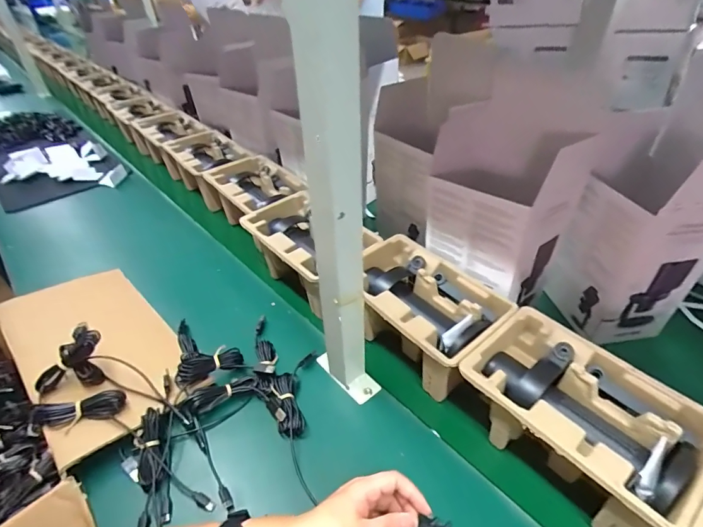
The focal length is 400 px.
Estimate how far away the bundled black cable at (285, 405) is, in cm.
52.8
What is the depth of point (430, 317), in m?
0.531
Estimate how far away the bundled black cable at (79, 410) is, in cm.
49.2
